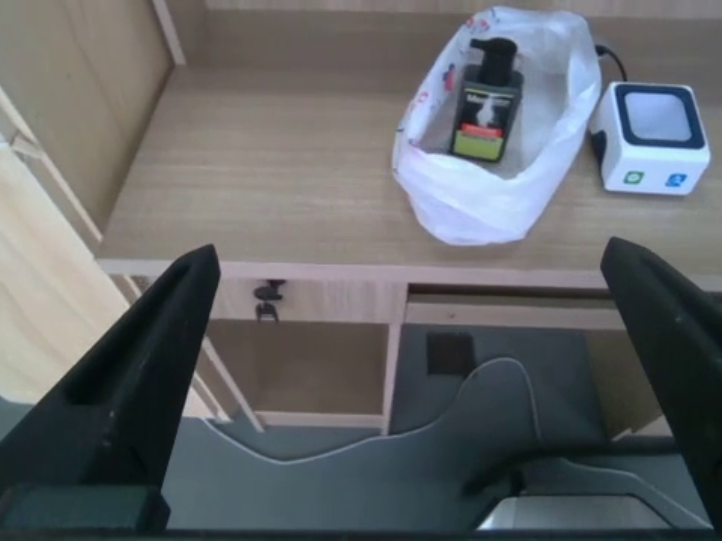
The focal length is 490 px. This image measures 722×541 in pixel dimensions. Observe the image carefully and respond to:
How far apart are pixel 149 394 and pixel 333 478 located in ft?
3.303

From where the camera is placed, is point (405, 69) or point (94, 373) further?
point (405, 69)

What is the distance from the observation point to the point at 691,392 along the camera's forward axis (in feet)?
0.309

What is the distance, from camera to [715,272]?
1.562 ft

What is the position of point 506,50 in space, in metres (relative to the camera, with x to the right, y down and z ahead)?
(0.132, -0.202, 0.464)

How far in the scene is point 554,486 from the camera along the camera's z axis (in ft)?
3.283

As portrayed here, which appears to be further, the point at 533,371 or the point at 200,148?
the point at 533,371

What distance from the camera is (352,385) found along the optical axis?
3.292ft

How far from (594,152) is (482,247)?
0.196 metres

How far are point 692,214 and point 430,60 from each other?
365 mm

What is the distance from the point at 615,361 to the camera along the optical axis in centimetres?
102.6

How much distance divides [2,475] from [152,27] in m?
0.662

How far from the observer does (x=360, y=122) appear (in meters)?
0.594

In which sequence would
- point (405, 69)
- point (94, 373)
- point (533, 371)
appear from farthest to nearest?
point (533, 371)
point (405, 69)
point (94, 373)

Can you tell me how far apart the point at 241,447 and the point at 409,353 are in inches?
16.60

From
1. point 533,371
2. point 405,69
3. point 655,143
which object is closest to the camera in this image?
point 655,143

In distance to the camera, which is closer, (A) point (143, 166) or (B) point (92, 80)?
(B) point (92, 80)

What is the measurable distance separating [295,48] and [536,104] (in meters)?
0.323

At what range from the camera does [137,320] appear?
0.100m

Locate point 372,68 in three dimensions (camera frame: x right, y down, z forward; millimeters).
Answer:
(13, -262, 657)

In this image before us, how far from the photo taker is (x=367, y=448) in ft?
3.420

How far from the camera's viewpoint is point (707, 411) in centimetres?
8.9

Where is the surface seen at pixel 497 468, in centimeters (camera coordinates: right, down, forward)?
(27.6, 40.6, 101.9)
